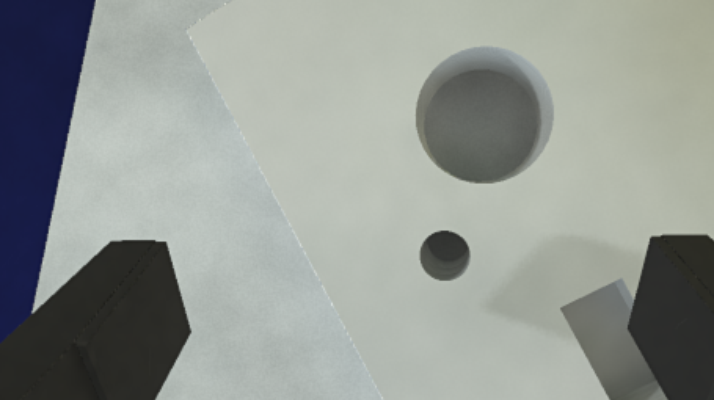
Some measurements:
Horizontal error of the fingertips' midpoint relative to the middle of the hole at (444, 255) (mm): 6 millimetres
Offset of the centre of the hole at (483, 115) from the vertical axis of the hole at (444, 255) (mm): 40 millimetres
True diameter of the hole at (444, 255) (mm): 14 millimetres
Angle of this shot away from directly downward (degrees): 13 degrees
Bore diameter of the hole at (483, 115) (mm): 37 millimetres
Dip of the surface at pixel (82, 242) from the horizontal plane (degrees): 0 degrees
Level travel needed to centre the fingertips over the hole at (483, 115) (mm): 41 millimetres
